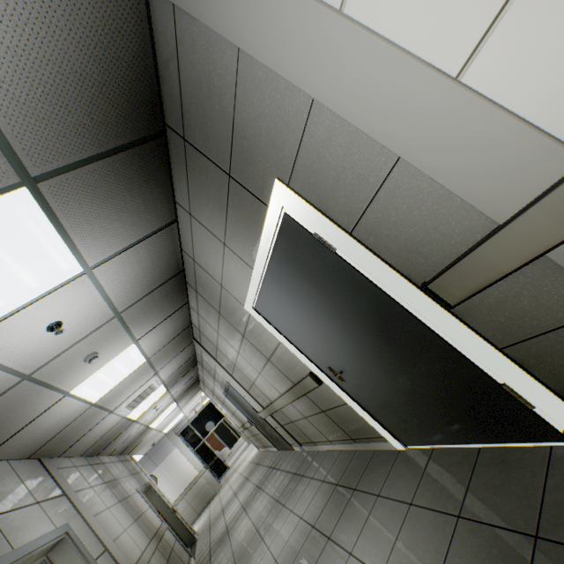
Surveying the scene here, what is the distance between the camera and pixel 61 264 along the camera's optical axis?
2.30 metres

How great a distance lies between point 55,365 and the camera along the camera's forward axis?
10.3ft

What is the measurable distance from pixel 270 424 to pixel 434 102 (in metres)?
6.77

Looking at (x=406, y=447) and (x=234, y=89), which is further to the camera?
(x=406, y=447)

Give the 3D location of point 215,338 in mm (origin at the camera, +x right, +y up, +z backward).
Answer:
(-1211, -1035, -5133)

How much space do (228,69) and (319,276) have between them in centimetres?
134

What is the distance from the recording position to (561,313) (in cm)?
117

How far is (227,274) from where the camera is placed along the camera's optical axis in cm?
311

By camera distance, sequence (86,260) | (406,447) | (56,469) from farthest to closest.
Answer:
1. (56,469)
2. (406,447)
3. (86,260)

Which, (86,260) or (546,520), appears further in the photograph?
(86,260)

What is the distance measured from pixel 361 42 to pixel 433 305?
124 centimetres

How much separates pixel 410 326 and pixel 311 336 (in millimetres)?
1073

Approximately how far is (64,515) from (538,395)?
18.1 ft

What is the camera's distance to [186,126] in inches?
80.4

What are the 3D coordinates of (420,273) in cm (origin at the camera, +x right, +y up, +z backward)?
(74, 4, -150)

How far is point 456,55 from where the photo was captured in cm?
91

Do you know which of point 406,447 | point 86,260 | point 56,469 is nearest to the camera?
point 86,260

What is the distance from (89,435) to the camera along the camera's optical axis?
5.36 metres

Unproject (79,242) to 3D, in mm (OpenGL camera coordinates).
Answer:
(-1647, 319, -2297)

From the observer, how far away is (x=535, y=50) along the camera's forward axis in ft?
2.64

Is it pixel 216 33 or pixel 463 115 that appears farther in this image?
pixel 216 33

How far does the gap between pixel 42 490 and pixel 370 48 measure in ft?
19.2

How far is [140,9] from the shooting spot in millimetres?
1576
